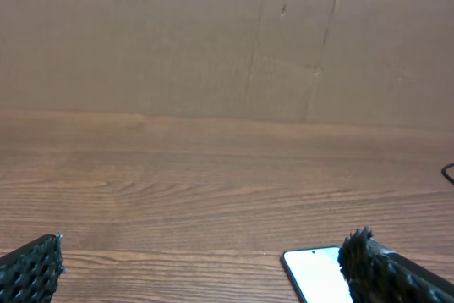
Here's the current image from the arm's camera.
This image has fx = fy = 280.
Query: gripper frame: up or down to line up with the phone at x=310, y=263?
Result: Down.
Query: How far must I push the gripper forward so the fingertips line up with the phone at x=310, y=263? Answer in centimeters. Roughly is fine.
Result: 14 centimeters.
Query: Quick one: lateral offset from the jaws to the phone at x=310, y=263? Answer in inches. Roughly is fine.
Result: 5 inches right.
